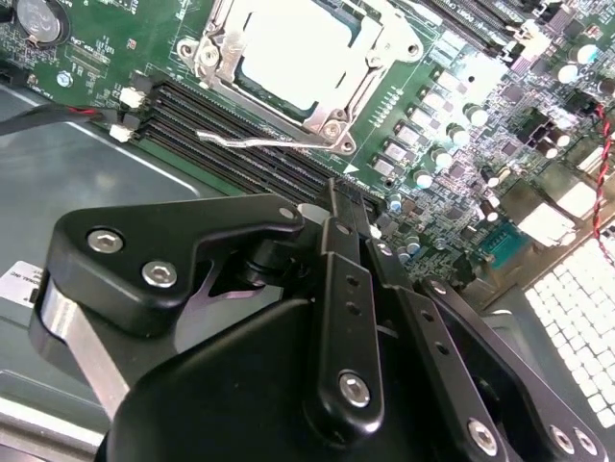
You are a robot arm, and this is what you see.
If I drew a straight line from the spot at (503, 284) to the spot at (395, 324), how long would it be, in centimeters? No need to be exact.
Roughly 15cm.

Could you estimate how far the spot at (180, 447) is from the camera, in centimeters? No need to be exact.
5cm or so.

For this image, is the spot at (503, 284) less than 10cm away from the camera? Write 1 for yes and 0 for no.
0

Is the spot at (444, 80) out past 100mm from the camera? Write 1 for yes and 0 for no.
1

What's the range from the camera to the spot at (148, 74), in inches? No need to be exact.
The spot at (148, 74) sits about 8in away.

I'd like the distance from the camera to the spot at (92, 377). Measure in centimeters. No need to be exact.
Close to 7cm.

